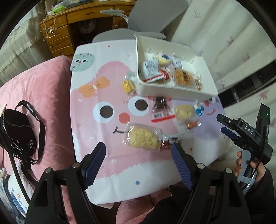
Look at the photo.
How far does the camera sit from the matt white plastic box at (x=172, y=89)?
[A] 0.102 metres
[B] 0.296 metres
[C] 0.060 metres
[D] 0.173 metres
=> [B]
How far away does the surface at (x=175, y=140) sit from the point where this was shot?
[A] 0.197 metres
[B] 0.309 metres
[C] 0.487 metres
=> [B]
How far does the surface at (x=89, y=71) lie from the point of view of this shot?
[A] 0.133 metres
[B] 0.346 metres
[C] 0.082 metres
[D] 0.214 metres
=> [B]
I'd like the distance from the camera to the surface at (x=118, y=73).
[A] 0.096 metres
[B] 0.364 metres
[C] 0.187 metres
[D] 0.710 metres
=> [B]
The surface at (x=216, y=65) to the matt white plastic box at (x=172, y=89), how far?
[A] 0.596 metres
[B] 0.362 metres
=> [B]
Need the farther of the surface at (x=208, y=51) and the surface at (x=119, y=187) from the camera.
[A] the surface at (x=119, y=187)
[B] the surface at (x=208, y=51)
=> [B]
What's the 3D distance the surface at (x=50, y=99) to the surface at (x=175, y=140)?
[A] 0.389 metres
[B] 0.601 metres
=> [B]
